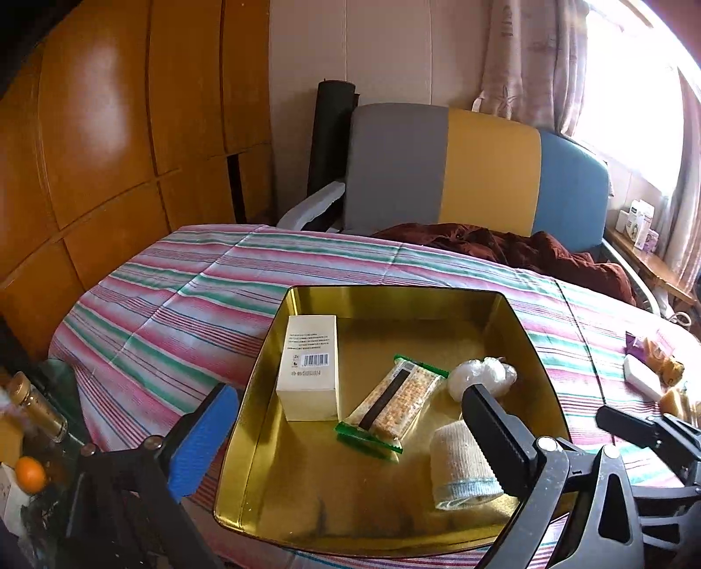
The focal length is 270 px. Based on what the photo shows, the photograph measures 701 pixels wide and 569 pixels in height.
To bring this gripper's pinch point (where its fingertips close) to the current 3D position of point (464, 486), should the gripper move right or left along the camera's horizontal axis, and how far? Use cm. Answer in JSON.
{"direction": "right", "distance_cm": 8.1}

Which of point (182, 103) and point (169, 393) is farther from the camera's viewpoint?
point (182, 103)

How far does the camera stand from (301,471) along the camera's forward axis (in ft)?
0.655

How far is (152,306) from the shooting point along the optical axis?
0.384 meters

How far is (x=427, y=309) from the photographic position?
34.0 cm

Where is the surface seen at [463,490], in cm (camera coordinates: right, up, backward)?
(8.0, -12.8, -14.1)

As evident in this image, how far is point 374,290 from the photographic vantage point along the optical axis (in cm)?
33.0

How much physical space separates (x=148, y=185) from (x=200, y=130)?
1.061 ft

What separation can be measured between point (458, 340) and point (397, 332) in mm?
80

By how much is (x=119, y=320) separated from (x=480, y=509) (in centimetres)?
57.8

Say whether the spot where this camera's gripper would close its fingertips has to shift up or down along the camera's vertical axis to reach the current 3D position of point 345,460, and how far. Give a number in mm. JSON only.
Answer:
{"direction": "down", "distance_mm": 101}

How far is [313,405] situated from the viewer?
0.221 m

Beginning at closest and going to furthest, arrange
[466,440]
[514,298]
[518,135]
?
[466,440] < [514,298] < [518,135]

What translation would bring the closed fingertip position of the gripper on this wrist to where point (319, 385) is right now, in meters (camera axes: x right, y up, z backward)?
(-0.023, -0.030, -0.082)

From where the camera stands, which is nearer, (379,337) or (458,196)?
(379,337)

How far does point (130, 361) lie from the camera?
11.19 inches

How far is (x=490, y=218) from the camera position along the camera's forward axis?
0.878m

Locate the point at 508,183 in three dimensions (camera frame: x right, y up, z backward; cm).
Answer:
(59.7, 45.9, -79.9)

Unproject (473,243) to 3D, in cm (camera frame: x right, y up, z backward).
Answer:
(35.1, 17.6, -68.1)

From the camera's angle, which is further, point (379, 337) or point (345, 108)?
point (345, 108)

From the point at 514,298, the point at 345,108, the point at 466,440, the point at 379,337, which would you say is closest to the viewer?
the point at 466,440

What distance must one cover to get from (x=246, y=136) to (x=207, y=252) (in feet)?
2.795

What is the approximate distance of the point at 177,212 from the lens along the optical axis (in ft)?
2.582

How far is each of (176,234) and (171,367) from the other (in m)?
0.525

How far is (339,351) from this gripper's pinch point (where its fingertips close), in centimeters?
18.1

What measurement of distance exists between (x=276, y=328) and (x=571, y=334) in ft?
1.448

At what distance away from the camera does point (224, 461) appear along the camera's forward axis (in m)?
0.155
